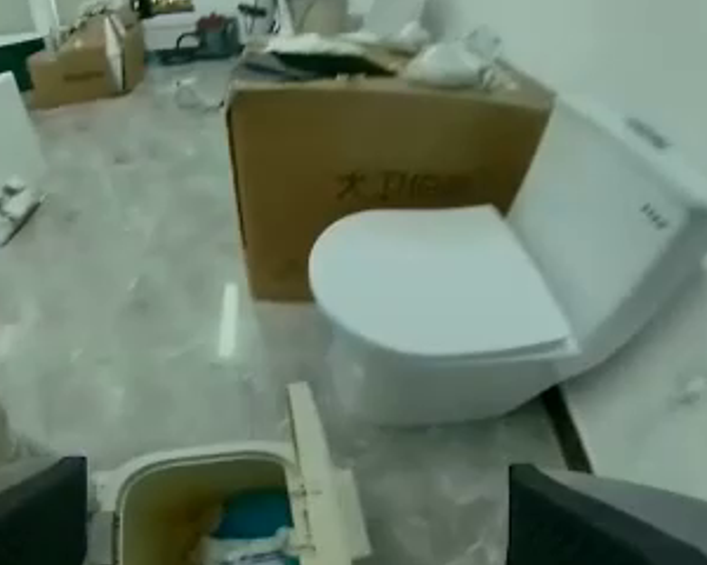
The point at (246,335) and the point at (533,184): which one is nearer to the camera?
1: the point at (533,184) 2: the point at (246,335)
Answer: 1
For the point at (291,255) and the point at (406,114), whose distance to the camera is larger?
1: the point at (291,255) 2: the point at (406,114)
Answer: 1
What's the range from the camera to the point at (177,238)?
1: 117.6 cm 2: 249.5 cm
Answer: 1
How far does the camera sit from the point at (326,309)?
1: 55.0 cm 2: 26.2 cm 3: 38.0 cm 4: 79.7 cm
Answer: 1
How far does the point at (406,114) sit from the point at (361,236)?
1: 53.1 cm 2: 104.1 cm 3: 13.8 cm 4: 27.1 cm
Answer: 4
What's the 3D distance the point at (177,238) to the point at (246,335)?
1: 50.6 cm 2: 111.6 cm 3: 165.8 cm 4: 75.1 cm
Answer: 1
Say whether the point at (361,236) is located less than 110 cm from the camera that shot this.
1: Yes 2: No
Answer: 1
